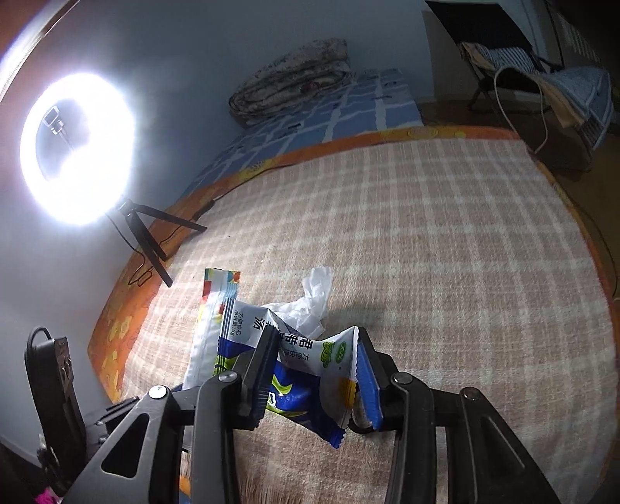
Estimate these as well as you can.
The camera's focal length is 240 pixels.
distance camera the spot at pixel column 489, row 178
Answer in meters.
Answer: It's 0.227m away.
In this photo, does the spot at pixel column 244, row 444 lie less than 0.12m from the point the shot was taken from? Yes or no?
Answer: No
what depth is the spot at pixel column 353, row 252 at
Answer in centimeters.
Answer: I'd estimate 24.8cm.
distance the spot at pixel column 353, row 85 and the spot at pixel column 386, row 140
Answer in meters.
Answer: My estimate is 0.935m.
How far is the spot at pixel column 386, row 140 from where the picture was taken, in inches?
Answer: Looks like 15.4in.
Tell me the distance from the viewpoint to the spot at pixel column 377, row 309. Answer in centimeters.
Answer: I'd estimate 19.9cm.
